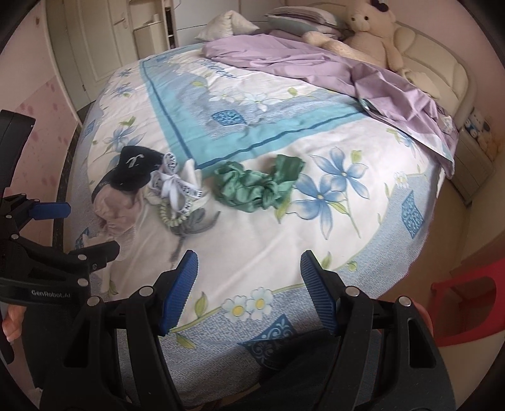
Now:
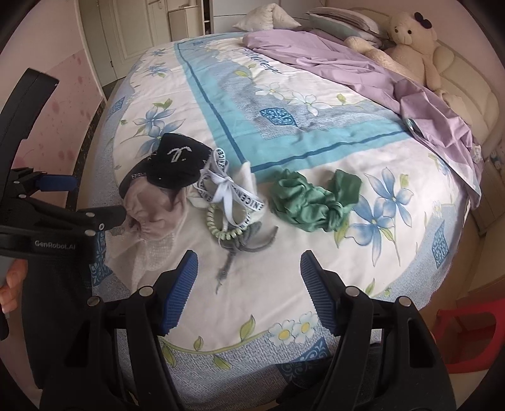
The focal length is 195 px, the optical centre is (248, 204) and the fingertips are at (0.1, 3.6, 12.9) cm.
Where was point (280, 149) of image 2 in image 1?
[226, 146]
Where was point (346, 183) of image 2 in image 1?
[287, 165]
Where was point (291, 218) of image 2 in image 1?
[229, 201]
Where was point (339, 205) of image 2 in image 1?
[272, 183]
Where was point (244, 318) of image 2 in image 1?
[196, 295]
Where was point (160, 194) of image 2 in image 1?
[123, 197]
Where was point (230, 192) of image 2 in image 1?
[174, 186]
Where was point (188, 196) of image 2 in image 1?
[146, 196]
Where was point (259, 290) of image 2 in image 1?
[206, 268]
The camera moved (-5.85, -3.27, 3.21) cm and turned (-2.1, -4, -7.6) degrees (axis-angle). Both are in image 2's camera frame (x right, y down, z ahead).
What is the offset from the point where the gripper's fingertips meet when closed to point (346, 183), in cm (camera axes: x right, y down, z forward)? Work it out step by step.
Match in image 1: (287, 165)
Lens distortion: too large to triangulate
Estimated depth ≈ 27.2 cm
Right of the camera ≈ 15.1 cm
Down from the camera ≈ -3.2 cm
Offset = (right, down, depth) - fingertips = (15.1, -3.2, 27.2) - (0.1, 3.6, 12.9) = (15.0, -6.8, 14.3) cm
Between the fingers? no
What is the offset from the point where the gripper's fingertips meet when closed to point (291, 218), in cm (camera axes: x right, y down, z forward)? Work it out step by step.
Match in image 1: (229, 201)
Lens distortion: small
With the camera's turn undone = (229, 201) rotated by (2.1, 4, 7.6) degrees = (244, 192)
Disparity in x = 244 - 291 = -47 px
Pixels from centre = 244 - 248 = -4 px
Depth = (focal length × move right - pixels from centre × move ahead) / disparity = (195 × (-5.85) - (-4) × 3.21) / (-47) = (-1140.75 - (-12.84)) / (-47) = -1127.91 / (-47) = 24.0 cm
Right of the camera = (x - centre x) × depth / focal length = (291 - 248) × 24.0 / 195 = 5.3 cm
Down from the camera = (y - centre y) × depth / focal length = (218 - 204) × 24.0 / 195 = 1.7 cm
Offset = (right, down, depth) - fingertips = (5.3, 1.7, 24.0) - (0.1, 3.6, 12.9) = (5.2, -1.9, 11.1) cm
Between the fingers? no
